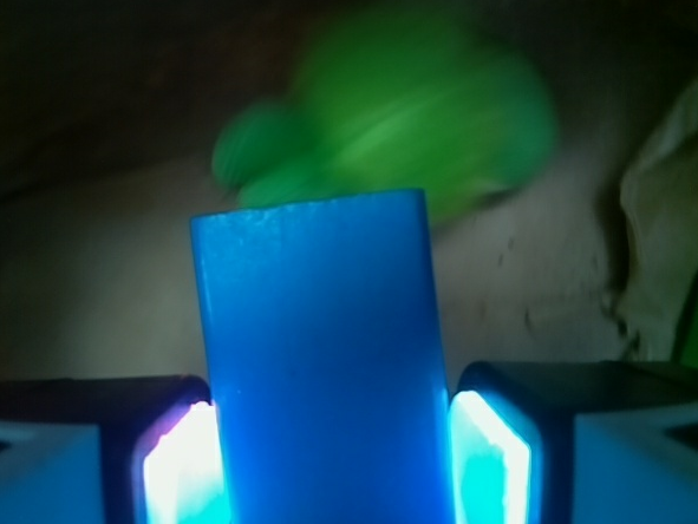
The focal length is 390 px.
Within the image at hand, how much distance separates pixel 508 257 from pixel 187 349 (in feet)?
0.320

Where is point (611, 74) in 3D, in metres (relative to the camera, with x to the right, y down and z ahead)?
(0.079, -0.056, 0.114)

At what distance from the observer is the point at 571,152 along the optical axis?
0.114 m

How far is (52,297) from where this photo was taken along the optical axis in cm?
11.4

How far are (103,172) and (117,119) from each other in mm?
18

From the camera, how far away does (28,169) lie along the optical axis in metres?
0.117

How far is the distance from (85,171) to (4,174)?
0.107 feet

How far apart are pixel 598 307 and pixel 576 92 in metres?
0.063

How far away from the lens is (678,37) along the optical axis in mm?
115

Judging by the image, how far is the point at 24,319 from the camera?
4.49 inches

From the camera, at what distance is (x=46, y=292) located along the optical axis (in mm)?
114

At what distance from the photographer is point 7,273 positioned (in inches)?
4.52

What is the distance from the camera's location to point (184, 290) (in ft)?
0.374

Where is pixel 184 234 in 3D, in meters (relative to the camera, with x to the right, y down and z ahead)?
(-0.050, -0.009, 0.115)
